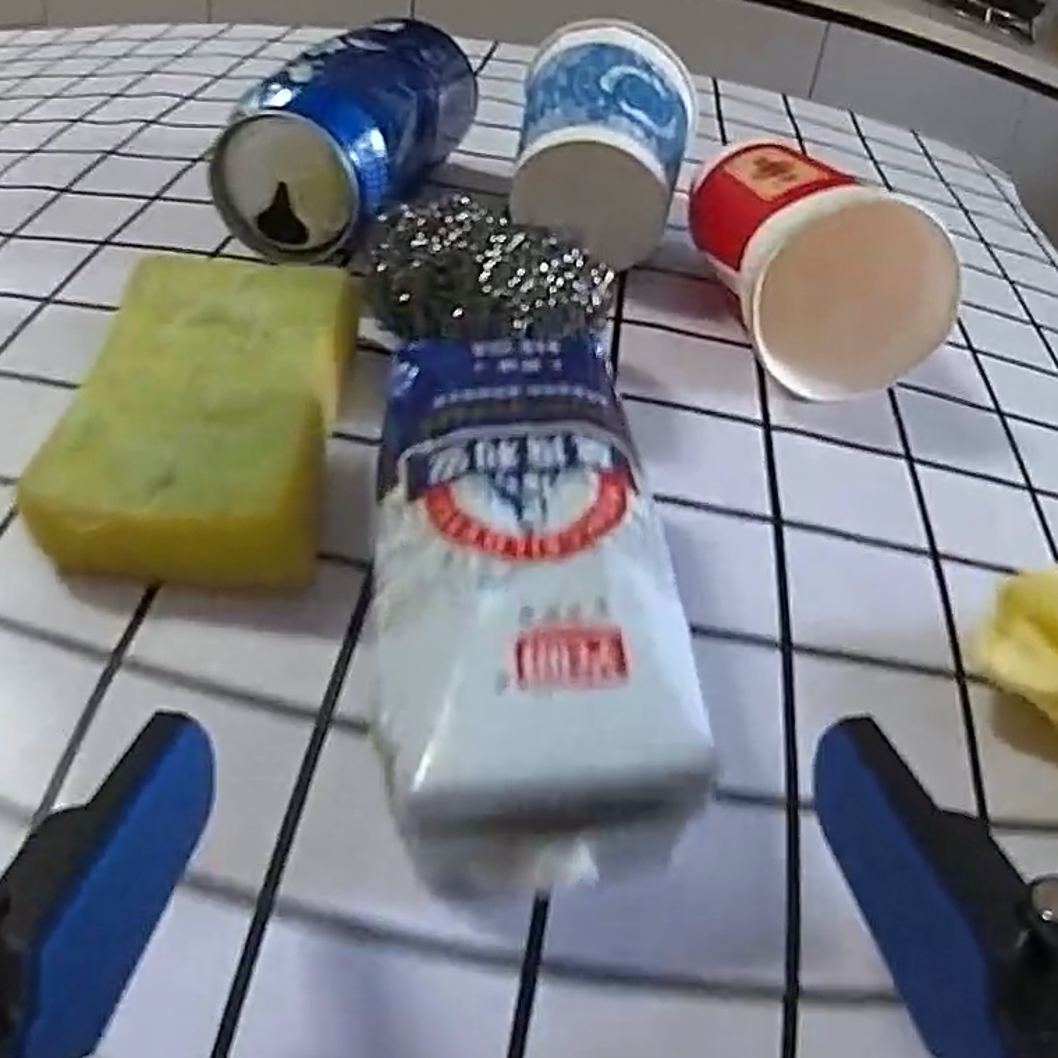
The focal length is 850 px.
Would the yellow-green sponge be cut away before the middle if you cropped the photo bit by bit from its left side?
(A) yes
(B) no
(A)
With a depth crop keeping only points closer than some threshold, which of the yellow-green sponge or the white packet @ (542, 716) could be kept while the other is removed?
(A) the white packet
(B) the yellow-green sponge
(A)
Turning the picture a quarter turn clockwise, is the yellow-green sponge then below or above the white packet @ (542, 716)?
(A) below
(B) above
(B)
